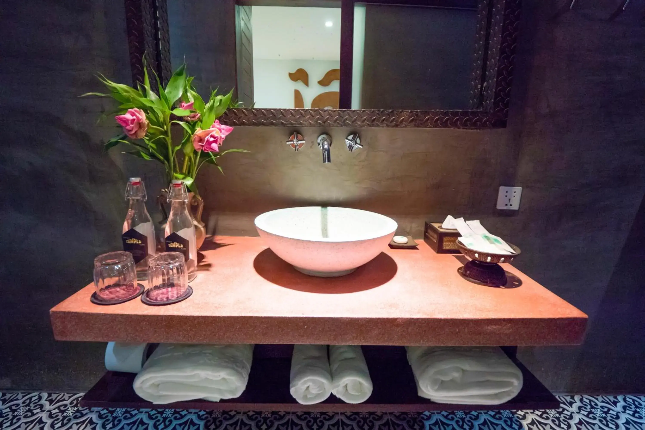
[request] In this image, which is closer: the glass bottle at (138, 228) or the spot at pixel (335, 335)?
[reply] the spot at pixel (335, 335)
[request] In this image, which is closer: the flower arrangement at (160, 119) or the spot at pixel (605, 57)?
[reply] the flower arrangement at (160, 119)
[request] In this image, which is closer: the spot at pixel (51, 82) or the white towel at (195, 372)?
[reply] the white towel at (195, 372)
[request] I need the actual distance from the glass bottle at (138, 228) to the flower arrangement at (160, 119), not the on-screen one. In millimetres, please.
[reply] approximately 303 millimetres
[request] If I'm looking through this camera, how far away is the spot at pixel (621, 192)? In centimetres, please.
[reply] approximately 126.7 centimetres
